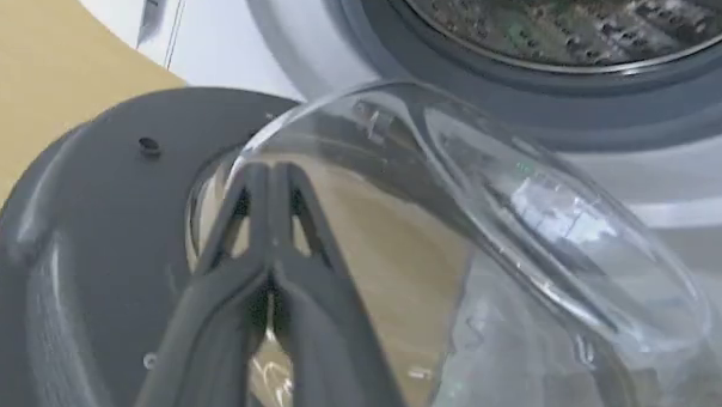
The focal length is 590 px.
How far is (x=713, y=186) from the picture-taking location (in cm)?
50.9

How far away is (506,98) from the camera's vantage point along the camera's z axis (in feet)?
1.785

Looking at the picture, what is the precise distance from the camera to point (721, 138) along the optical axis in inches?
18.47

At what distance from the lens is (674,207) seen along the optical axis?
1.774ft

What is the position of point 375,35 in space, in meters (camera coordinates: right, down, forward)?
(0.012, -0.139, 0.485)

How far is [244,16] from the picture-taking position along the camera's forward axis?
0.491 meters

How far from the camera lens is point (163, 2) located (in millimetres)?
521

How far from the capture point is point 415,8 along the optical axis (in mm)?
524

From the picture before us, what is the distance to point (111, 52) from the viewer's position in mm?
1134

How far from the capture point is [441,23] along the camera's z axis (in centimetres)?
54.2
